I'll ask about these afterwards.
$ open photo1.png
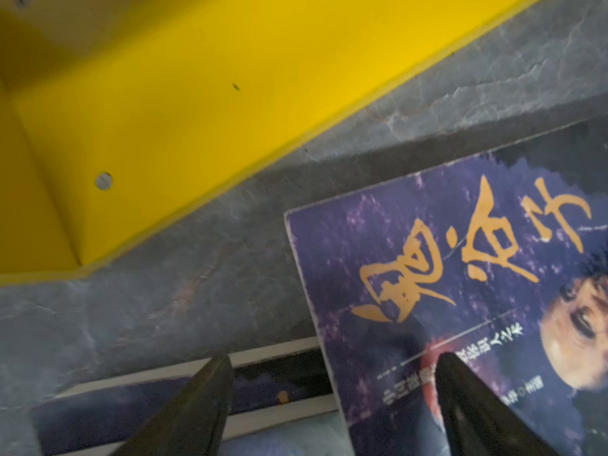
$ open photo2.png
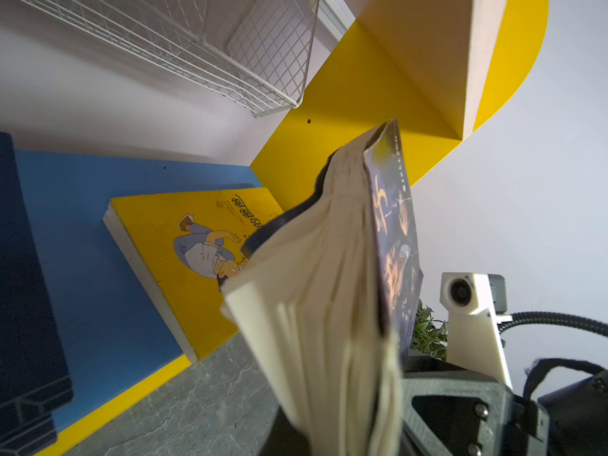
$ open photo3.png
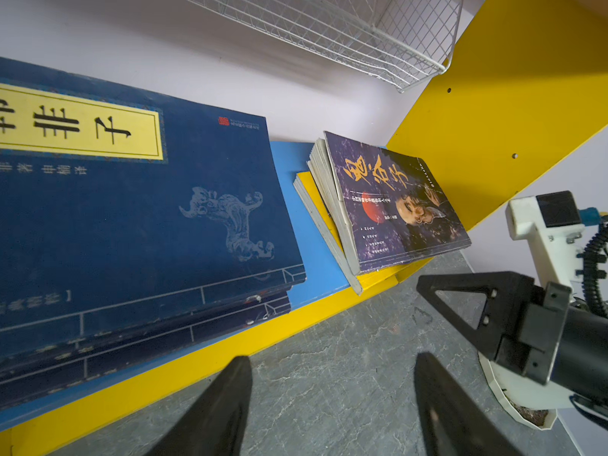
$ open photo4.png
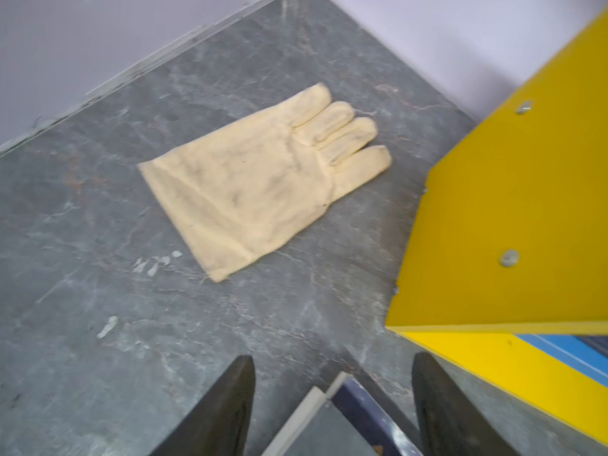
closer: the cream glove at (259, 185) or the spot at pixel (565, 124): The spot at pixel (565, 124).
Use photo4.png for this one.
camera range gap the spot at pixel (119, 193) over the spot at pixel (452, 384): 18.1 cm.
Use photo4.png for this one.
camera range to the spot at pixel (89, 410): 20.2 cm.
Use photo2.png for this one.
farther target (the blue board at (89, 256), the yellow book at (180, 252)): The yellow book.
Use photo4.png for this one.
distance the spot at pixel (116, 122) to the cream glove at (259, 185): 15.4 cm.
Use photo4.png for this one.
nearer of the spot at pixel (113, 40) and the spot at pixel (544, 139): The spot at pixel (544, 139).
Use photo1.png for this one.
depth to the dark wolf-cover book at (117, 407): 14.0 cm.
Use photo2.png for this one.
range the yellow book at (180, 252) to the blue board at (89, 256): 6.3 cm.
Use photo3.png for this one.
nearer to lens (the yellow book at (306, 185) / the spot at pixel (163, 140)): The spot at pixel (163, 140).
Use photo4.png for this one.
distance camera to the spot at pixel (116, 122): 27.6 cm.
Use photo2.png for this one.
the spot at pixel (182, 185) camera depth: 32.4 cm.
